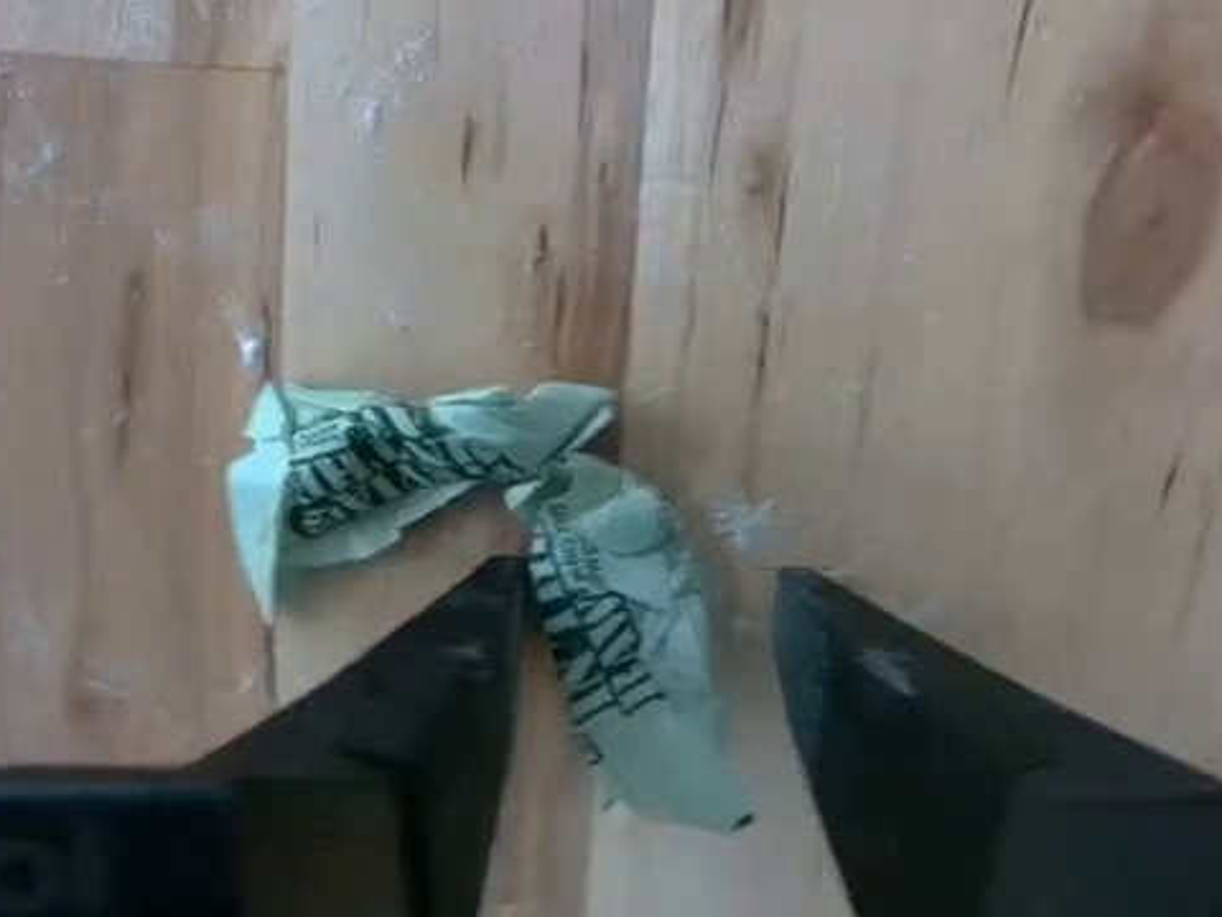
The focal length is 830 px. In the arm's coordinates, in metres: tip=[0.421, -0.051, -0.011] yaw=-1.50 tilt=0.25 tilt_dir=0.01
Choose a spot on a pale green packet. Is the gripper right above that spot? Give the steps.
Pale green packet: at (619, 589)
Going straight down, the gripper lands at: (660, 610)
Error right in the image ≈ -0.006 m
Error up in the image ≈ 0.009 m
Image right, in the arm's axes = (cos(yaw), sin(yaw)) = (cos(-1.50), sin(-1.50)) = (0.071, -0.997)
Image up, in the arm's axes = (-sin(yaw), cos(yaw)) = (0.997, 0.071)
Move = error right · image right + error up · image up = -0.006 · (0.071, -0.997) + 0.009 · (0.997, 0.071) = (0.009, 0.007) m
Target = tip + move = (0.421, -0.051) + (0.009, 0.007) = (0.430, -0.044) m
Length of the move = √(0.009² + 0.007²) = 0.011 m
Lined up (within 0.02 m)? 0.011 < 0.02, so yes
